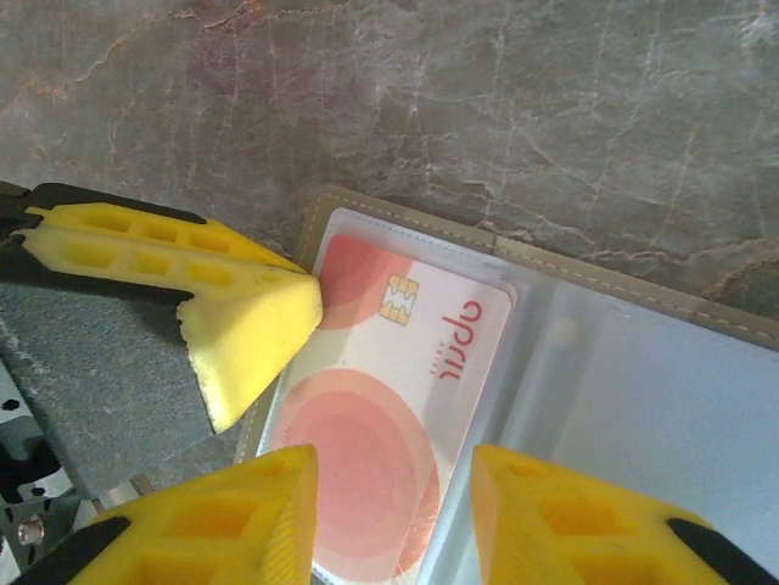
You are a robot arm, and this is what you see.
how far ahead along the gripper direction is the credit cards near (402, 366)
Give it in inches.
1.2 in
